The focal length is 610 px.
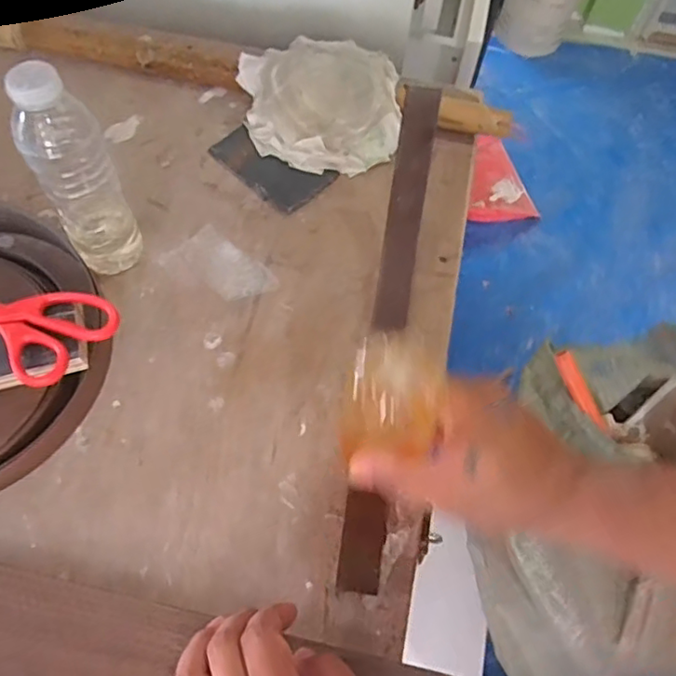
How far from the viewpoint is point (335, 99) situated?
23.34 inches

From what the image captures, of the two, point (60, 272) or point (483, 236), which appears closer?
point (60, 272)

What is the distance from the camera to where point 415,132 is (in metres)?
0.49

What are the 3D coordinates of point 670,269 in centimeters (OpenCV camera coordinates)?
(80.9, -16.6, 148.9)

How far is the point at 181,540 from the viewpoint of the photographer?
1.429ft

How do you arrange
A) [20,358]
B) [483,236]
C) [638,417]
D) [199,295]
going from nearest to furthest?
[20,358] → [199,295] → [638,417] → [483,236]

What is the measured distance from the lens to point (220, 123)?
2.036 ft

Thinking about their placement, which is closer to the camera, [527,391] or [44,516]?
[44,516]

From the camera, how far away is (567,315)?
1.42 m

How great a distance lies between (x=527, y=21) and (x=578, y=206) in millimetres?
586

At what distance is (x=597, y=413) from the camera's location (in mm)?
707

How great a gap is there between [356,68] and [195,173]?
0.616ft

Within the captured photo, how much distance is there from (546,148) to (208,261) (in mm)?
1410

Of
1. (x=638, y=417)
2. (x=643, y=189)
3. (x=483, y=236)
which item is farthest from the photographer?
(x=643, y=189)

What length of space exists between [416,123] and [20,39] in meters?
0.44

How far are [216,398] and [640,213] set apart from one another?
1.45 metres

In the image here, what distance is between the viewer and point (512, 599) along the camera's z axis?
815 mm

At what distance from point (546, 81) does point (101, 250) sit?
170.9cm

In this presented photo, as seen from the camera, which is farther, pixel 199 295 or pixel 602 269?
pixel 602 269

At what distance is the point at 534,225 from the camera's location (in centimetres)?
151.2

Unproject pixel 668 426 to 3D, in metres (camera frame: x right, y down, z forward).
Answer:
(0.385, 0.104, 0.714)

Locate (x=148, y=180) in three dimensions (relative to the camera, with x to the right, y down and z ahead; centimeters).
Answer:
(-18.0, -15.0, 58.2)

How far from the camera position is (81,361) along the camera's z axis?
44.9 centimetres
